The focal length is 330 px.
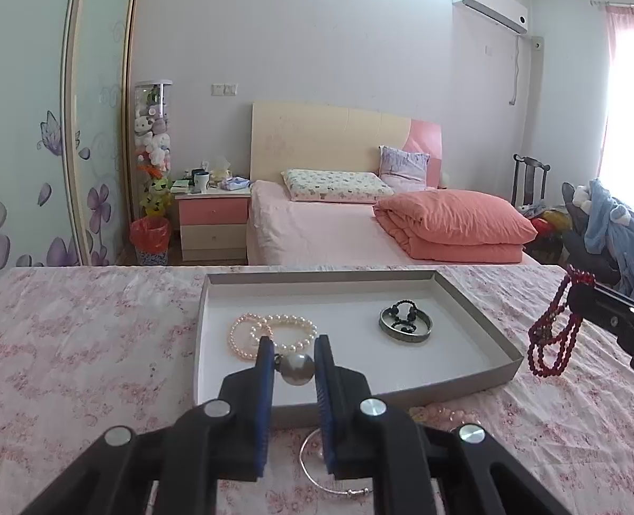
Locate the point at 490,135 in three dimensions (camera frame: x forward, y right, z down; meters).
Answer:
(2.547, 1.615, -1.128)

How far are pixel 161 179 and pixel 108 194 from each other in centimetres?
38.2

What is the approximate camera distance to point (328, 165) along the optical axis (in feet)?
7.380

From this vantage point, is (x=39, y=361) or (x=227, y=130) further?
(x=227, y=130)

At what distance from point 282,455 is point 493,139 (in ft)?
10.349

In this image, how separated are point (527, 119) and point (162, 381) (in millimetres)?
3549

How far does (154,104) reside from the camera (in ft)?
5.535

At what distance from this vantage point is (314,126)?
2.126m

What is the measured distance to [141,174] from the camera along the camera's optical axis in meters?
1.835

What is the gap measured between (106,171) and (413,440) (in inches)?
79.75

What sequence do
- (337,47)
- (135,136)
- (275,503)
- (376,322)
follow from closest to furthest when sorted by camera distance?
1. (275,503)
2. (376,322)
3. (135,136)
4. (337,47)

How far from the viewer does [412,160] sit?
2.267 metres

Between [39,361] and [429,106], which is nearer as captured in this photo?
[39,361]

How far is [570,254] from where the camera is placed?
5.561ft

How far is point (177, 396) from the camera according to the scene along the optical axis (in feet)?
0.811

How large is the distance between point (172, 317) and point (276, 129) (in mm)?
1962

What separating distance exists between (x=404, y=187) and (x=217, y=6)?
1.817 metres

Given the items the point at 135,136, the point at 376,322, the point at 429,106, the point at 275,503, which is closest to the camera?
the point at 275,503

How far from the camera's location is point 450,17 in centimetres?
200.2

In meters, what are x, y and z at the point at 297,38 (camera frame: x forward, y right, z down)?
(1.881, -0.108, -1.519)

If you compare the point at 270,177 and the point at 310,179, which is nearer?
the point at 310,179

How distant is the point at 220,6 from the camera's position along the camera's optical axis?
1648mm

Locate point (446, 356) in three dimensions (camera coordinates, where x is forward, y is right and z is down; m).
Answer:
(0.334, 0.147, 0.110)
